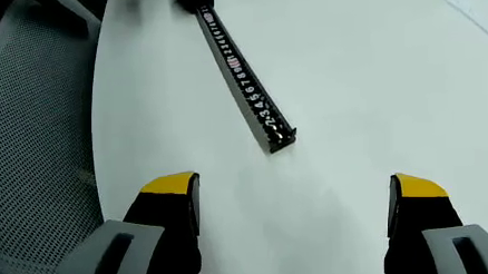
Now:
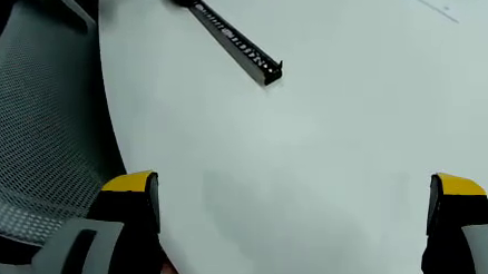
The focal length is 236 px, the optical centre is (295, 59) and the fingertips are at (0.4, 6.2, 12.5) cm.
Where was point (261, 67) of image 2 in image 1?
[268, 128]
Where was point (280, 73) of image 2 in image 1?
[293, 138]
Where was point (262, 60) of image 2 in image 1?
[271, 117]
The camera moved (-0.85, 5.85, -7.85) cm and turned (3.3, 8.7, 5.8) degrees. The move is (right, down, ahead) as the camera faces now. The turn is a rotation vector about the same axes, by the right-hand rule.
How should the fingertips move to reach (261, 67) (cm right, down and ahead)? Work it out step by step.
Same point in image 1: (268, 128)
Lens distortion: small
Without the rotation = (268, 128) rotated by (-3.3, -8.7, -5.8) degrees = (238, 150)
Shift in y = 150 - 67 = 83 px
Pixels from centre = 150 - 59 = 91 px
Depth = (focal length × move down - pixels from centre × move ahead) / shift = (236 × 5.85 - 91 × (-7.85)) / 83 = (1380.6 - (-714.35)) / 83 = 2094.95 / 83 = 25.2 cm
Right of the camera = (x - centre x) × depth / focal length = (261 - 295) × 25.2 / 236 = -3.6 cm
Down from the camera = (y - centre y) × depth / focal length = (67 - 59) × 25.2 / 236 = 0.9 cm
Offset = (right, down, depth) - fingertips = (-3.6, 0.9, 25.2) - (0.4, 6.2, 12.5) = (-4.0, -5.3, 12.7) cm
Between the fingers? no
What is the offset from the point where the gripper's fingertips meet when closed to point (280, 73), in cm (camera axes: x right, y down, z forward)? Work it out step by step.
Same point in image 1: (293, 138)
Lens distortion: small
Without the rotation = (293, 138) rotated by (-3.3, -8.7, -5.8) degrees = (265, 156)
Shift in y = 156 - 73 = 83 px
Pixels from centre = 156 - 59 = 97 px
Depth = (focal length × move down - pixels from centre × move ahead) / shift = (236 × 5.85 - 97 × (-7.85)) / 83 = (1380.6 - (-761.45)) / 83 = 2142.05 / 83 = 25.8 cm
Right of the camera = (x - centre x) × depth / focal length = (280 - 295) × 25.8 / 236 = -1.6 cm
Down from the camera = (y - centre y) × depth / focal length = (73 - 59) × 25.8 / 236 = 1.5 cm
Offset = (right, down, depth) - fingertips = (-1.6, 1.5, 25.8) - (0.4, 6.2, 12.5) = (-2.0, -4.7, 13.3) cm
Between the fingers? no
